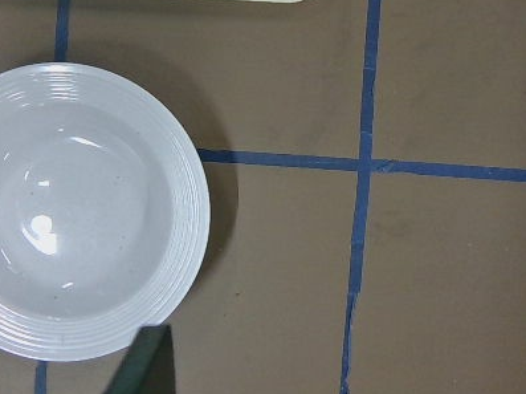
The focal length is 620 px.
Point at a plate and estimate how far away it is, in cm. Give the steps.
Pixel: (60, 204)
Edges: (59, 64), (59, 360)
Span in the image = 360 − 64 = 296 px
True span ≈ 22.2 cm
Depth = focal length × true span ÷ span in the image = 620 × 22.2 ÷ 296 = 46.5 cm
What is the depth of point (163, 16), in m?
0.485
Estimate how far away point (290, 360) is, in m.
0.494
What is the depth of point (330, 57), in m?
0.487
